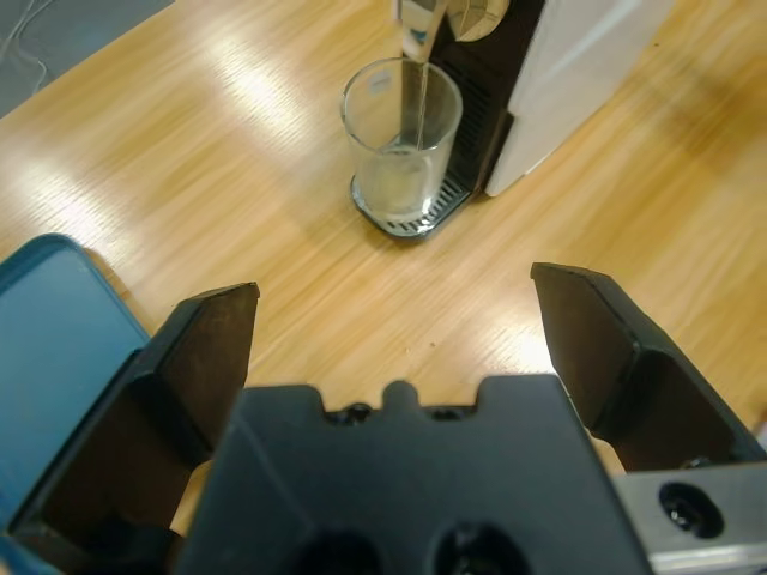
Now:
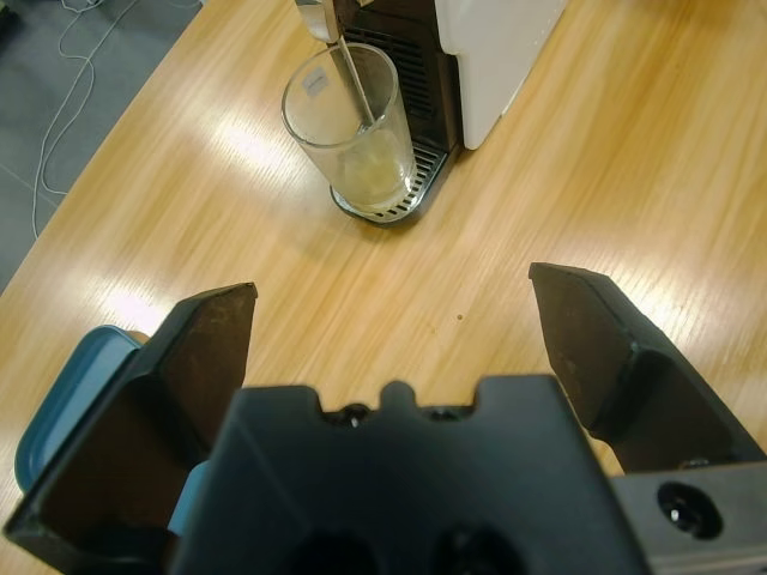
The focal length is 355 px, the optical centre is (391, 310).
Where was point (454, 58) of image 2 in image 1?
[512, 117]
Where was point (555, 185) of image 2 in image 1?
[550, 254]
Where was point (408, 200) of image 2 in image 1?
[420, 221]
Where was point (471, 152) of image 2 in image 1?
[488, 198]
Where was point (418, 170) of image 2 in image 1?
[439, 198]
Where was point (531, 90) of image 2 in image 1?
[555, 162]
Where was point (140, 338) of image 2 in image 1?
[97, 259]
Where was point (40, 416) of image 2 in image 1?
out of view
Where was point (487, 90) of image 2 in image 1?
[524, 151]
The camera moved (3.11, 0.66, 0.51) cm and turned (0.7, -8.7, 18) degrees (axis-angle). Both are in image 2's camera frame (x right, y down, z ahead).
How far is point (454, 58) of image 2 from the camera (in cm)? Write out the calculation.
Same point in image 1: (512, 117)
Lens distortion: small
Corrected for the turn = (512, 117) rotated by (-0.7, 8.7, -18) degrees = (504, 75)
Shift in x = 504 - 454 = 50 px
Pixels from centre = 504 - 391 = 113 px
Depth = (focal length × move right - pixels from centre × move ahead) / shift = (355 × 3.11 - 113 × 0.51) / 50 = (1104.05 - 57.63) / 50 = 1046.42 / 50 = 20.9 cm
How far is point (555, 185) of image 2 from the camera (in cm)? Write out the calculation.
Same point in image 1: (550, 254)
Lens distortion: small
Corrected for the turn = (550, 254) rotated by (-0.7, 8.7, -18) degrees = (591, 195)
Shift in x = 591 - 555 = 36 px
Pixels from centre = 591 - 391 = 200 px
Depth = (focal length × move right - pixels from centre × move ahead) / shift = (355 × 3.11 - 200 × 0.51) / 36 = (1104.05 - 102) / 36 = 1002.05 / 36 = 27.8 cm
